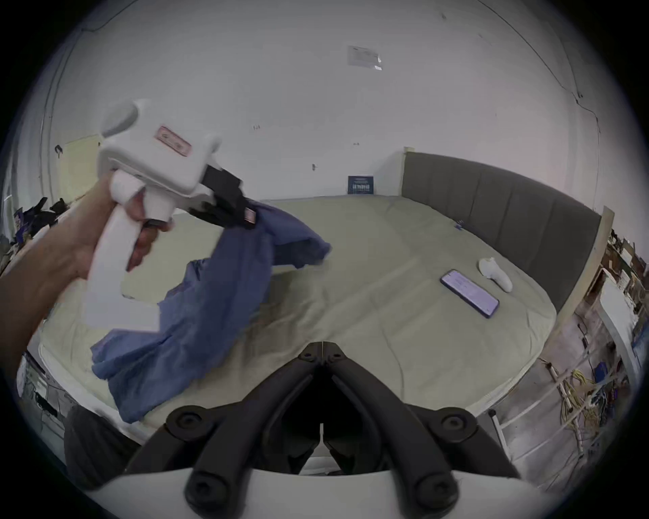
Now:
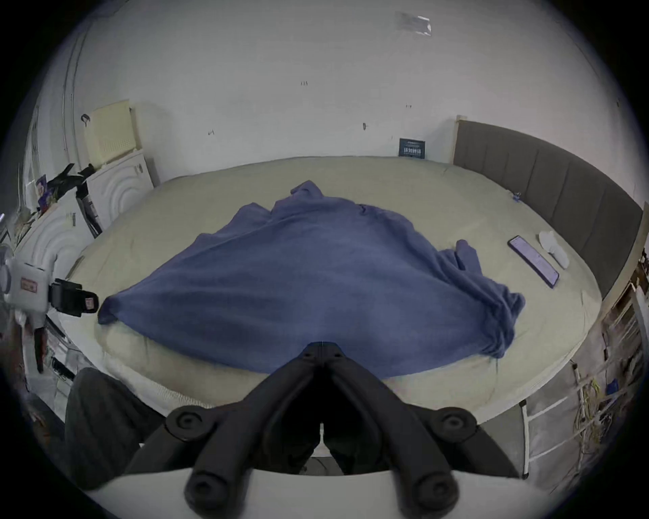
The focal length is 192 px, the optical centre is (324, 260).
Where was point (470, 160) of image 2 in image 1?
[416, 191]
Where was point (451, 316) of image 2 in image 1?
hidden
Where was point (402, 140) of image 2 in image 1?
[350, 177]
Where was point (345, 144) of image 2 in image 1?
[296, 186]
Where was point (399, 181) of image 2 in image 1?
[337, 227]
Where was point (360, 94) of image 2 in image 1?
[309, 136]
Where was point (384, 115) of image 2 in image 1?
[332, 155]
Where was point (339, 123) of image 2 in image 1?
[290, 166]
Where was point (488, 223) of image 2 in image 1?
[421, 263]
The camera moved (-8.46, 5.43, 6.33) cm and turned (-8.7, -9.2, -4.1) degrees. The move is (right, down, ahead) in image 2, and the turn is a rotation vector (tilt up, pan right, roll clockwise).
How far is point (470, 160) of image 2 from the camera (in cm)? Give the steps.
Match in image 1: (416, 191)
Lens distortion: too large to triangulate
Estimated depth ≈ 74.6 cm
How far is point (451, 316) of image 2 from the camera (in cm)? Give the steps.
Match in image 1: hidden, so can't triangulate
Estimated depth ≈ 20.2 cm
